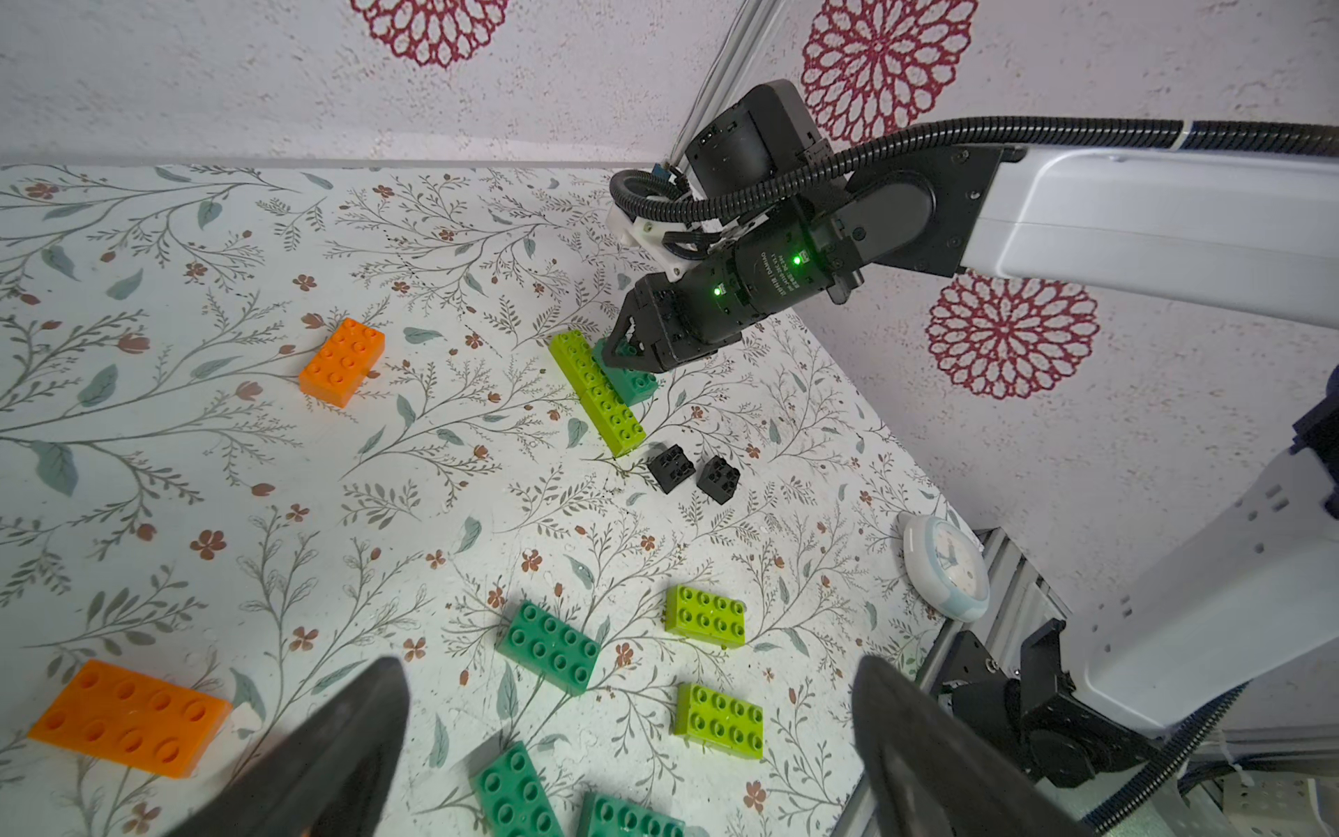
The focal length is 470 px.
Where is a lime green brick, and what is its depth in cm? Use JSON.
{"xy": [718, 722], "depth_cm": 33.4}
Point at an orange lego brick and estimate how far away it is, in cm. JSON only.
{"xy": [127, 719], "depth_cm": 22.2}
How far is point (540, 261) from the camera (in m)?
0.535
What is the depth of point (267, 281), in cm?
38.5
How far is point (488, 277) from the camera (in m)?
0.489
